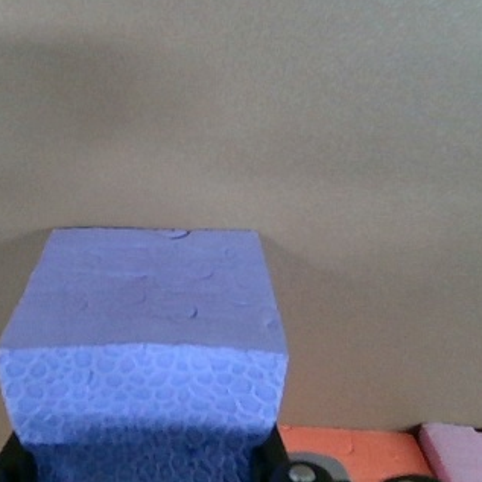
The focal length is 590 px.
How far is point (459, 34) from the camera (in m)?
0.15
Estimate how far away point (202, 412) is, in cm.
12.0
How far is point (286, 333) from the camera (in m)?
0.18
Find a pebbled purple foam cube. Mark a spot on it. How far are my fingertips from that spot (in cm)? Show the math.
Where the fingertips would meet: pixel (150, 418), depth ≈ 16.4 cm
Pebbled purple foam cube: pixel (143, 350), depth ≈ 11.5 cm
Ahead = object depth − fingertip depth = 11.5 − 16.4 = -4.9 cm
Right of the fingertips ≈ 0.2 cm
Down from the fingertips ≈ -3.1 cm
Straight-line distance = √(ahead² + right² + down²) = √((-4.9)² + 0.2² + (-3.1)²) = 5.8 cm
